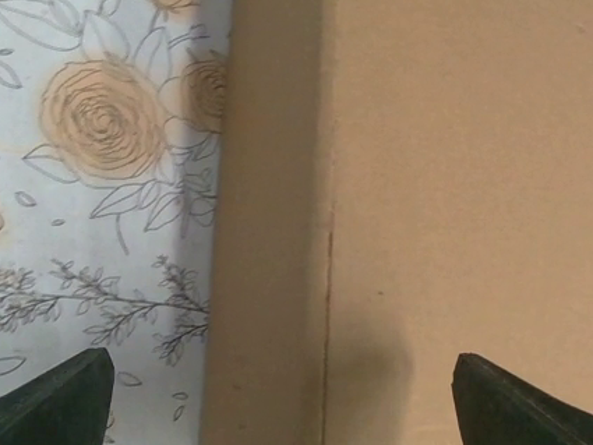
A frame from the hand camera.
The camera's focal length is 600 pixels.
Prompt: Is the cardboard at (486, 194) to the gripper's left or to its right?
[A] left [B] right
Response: [B] right

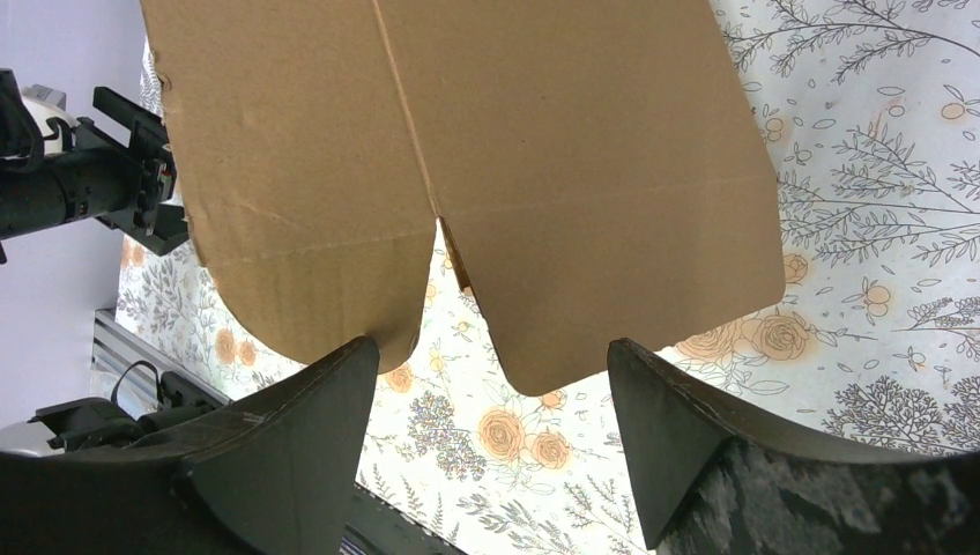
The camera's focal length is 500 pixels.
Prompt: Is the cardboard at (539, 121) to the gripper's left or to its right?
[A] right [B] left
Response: [A] right

